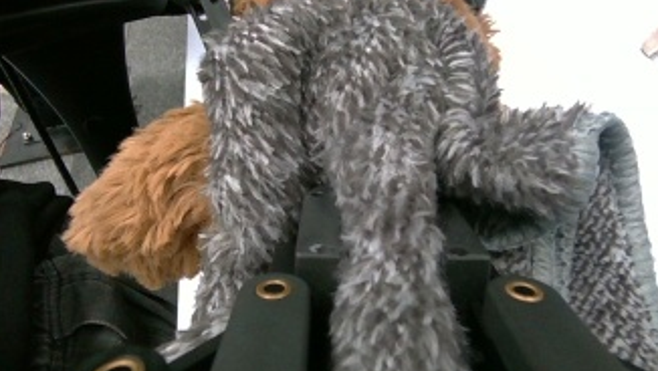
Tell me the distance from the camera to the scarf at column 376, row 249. 2.9 inches
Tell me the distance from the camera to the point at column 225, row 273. 3.5 inches
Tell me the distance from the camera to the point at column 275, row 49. 3.8 inches
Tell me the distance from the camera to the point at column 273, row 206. 3.6 inches
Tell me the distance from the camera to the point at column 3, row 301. 8.9 inches
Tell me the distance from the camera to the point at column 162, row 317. 12.8 inches
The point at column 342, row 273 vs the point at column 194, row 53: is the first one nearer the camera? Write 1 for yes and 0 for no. 1
